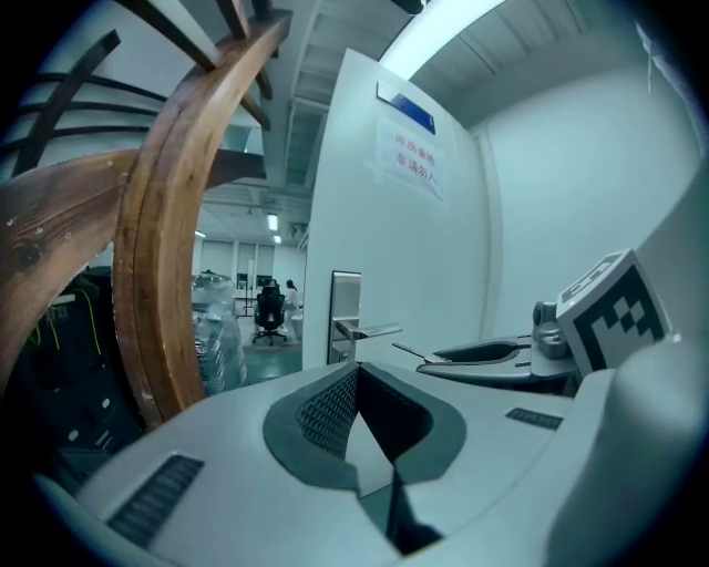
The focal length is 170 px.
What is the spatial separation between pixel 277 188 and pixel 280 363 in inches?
96.64

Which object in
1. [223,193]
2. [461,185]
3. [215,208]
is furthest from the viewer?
[215,208]

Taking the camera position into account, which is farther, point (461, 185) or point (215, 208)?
point (215, 208)

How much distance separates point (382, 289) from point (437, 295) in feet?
0.746

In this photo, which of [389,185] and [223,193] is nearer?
[389,185]

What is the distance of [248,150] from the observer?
143.2cm

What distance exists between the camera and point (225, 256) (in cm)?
317.2

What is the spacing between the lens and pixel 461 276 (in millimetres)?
588

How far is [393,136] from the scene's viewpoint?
1.320 ft

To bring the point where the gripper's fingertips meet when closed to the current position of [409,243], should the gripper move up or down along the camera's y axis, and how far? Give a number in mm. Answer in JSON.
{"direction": "up", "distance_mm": 162}

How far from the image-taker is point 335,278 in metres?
0.350

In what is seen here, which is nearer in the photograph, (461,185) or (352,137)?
(352,137)

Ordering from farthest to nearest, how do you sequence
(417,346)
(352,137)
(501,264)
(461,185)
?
(501,264) > (461,185) > (417,346) > (352,137)

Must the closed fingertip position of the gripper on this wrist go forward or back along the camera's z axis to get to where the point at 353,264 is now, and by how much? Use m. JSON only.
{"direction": "forward", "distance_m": 0.262}

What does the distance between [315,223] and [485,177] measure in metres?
0.968

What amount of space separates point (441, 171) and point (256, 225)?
3710 mm

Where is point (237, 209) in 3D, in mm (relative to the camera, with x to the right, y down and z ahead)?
(-2273, -1380, 2656)

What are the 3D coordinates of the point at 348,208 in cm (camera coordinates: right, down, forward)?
(-1.9, -16.4, 35.7)

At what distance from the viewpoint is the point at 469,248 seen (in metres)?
0.609

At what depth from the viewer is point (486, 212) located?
2.285 feet

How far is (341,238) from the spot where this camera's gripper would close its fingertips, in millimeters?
289

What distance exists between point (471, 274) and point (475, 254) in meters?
0.097

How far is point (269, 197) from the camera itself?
2.377 m

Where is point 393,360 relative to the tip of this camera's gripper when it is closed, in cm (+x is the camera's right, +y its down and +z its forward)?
(9.8, 17.3, 34.1)

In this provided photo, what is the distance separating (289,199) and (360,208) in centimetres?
268.0

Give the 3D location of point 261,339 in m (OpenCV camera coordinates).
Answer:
(-1.758, 1.068, 2.777)

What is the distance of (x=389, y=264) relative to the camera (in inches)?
16.51
